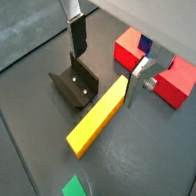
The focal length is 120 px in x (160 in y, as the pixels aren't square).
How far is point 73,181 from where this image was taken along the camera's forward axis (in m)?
0.22

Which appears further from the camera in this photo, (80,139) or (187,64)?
(187,64)

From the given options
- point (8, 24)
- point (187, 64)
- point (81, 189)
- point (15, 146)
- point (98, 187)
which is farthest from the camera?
point (8, 24)

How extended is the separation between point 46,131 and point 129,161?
21.5cm

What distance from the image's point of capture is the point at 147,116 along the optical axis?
0.33m

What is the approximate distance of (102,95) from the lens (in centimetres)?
35.5

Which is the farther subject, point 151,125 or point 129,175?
point 151,125

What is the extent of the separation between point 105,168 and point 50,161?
12.8 centimetres

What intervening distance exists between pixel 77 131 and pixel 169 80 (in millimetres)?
253

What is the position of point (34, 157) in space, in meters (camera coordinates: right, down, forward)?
(-0.146, 0.106, 0.281)

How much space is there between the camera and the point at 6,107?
0.34 metres

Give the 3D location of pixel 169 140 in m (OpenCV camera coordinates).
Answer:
(0.186, 0.081, 0.298)

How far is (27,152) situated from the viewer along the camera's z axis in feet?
0.94

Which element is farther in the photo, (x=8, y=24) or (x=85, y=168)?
(x=8, y=24)

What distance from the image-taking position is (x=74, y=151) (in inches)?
10.21

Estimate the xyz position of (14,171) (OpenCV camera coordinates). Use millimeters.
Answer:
(-171, 117, 250)

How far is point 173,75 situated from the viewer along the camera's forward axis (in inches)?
12.48

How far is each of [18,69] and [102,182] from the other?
1.237ft

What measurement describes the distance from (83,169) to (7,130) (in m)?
0.22

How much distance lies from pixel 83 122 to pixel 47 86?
166 mm

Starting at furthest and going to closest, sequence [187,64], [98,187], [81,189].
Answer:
1. [187,64]
2. [98,187]
3. [81,189]

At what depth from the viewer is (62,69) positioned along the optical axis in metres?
0.40

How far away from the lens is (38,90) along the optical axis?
364mm
